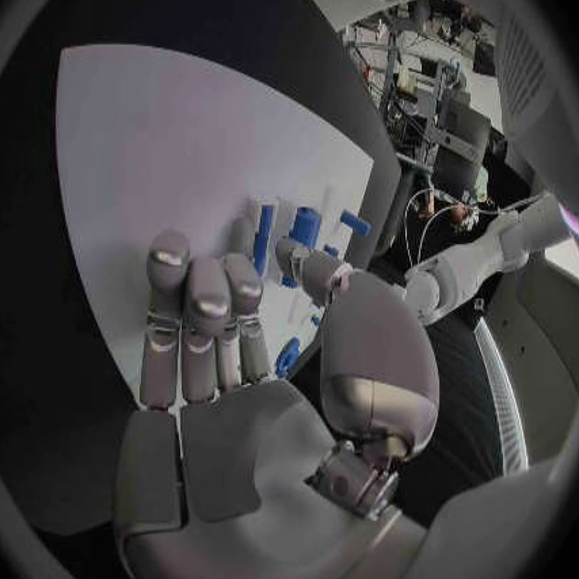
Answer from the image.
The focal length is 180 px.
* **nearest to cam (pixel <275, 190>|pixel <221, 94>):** pixel <221, 94>
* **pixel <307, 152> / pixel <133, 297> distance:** 16.9 cm
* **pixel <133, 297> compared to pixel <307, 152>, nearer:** pixel <133, 297>
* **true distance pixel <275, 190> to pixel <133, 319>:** 13.5 cm
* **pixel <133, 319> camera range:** 9.2 cm
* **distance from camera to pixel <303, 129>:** 13.4 cm
